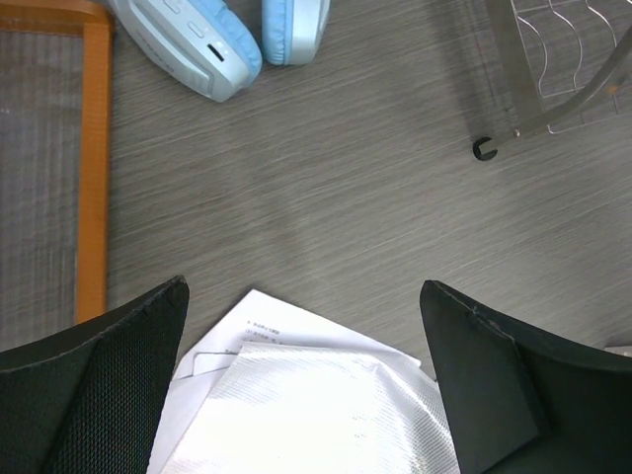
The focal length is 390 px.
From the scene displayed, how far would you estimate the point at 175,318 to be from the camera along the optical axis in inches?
5.24

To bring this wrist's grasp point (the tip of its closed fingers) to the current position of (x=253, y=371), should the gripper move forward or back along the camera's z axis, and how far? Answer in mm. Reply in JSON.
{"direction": "forward", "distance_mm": 189}

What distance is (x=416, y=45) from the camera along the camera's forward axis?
1.272ft

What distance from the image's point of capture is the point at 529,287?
0.396 m

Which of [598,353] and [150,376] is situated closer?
[598,353]

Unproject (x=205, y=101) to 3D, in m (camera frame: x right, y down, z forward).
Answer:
(-0.103, -0.127, 0.357)

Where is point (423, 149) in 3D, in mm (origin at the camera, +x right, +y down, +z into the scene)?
(105, -89, 385)

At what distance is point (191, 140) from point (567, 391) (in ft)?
1.143

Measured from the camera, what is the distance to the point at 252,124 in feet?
1.187

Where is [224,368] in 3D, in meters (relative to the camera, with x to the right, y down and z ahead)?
(-0.082, 0.115, 0.342)

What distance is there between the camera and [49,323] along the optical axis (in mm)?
331

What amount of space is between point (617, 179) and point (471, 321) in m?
0.430

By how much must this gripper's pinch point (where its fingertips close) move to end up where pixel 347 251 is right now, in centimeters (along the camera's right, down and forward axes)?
(3.2, -0.7, 22.2)

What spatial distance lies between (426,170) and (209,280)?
0.766ft

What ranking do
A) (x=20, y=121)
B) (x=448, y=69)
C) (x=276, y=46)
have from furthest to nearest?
(x=448, y=69), (x=20, y=121), (x=276, y=46)

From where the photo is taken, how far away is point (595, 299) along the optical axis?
0.406 meters

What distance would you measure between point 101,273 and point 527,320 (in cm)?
40.6

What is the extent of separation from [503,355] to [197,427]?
12.64 inches

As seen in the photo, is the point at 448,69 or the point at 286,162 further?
the point at 448,69

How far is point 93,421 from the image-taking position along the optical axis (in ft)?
0.271

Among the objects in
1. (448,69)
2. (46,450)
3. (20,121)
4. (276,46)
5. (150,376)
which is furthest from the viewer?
(448,69)

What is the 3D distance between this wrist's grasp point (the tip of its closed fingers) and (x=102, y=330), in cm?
7.5

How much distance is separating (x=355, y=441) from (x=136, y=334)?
1.043 feet

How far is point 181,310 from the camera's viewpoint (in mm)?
141

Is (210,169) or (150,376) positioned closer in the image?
(150,376)

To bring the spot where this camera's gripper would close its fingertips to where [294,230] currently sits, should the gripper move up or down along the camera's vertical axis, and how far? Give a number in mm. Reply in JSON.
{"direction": "up", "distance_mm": 26}

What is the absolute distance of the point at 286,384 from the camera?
1.139 ft
